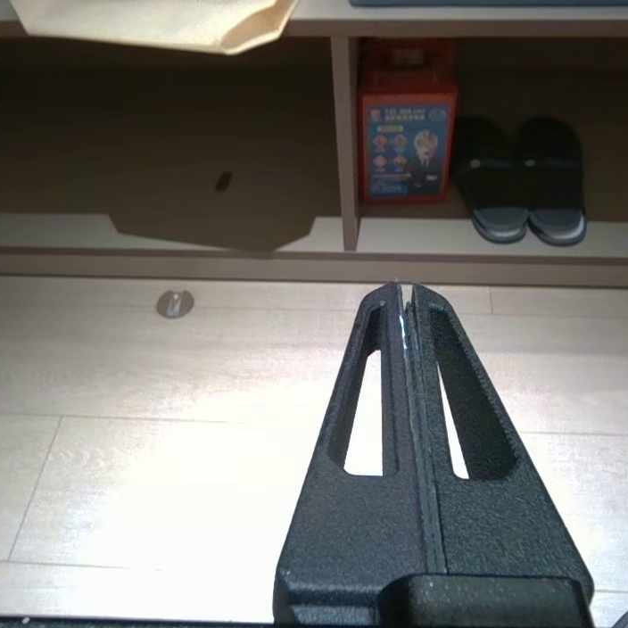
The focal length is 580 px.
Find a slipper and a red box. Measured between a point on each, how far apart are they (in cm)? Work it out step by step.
Slipper: at (548, 145), depth ≈ 94.7 cm
Red box: at (409, 90), depth ≈ 79.1 cm
Difference across the image ≈ 24.6 cm
Depth difference = 94.7 - 79.1 = 15.6 cm
Straight-line distance = sqrt(difference across the image^2 + depth difference^2) = sqrt(24.6^2 + 15.6^2) = 29.1 cm
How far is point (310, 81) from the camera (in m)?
1.120
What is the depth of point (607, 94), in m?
1.079
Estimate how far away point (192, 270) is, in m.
0.931
